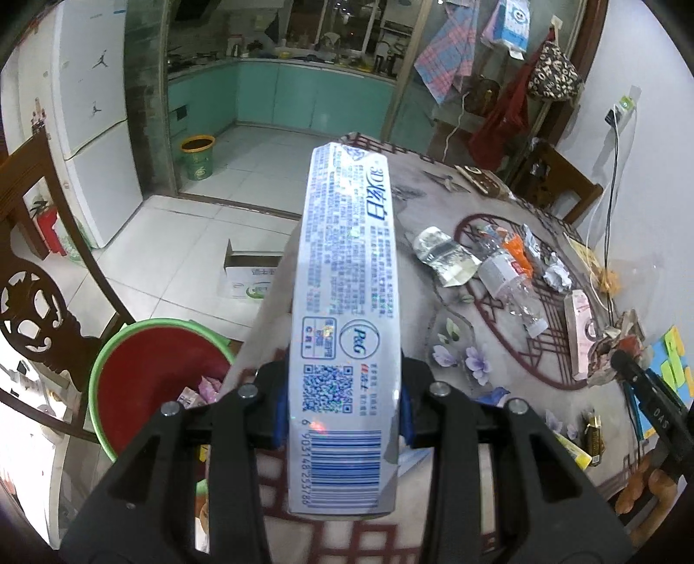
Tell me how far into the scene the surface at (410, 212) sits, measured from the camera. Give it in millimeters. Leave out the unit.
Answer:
468
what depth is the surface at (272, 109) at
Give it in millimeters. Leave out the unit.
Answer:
2254
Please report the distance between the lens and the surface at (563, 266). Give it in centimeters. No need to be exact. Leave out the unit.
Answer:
42
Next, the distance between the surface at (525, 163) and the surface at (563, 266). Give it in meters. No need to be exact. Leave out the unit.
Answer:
0.85
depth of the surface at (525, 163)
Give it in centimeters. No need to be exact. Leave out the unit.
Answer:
97
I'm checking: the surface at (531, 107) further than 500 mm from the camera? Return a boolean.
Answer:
true
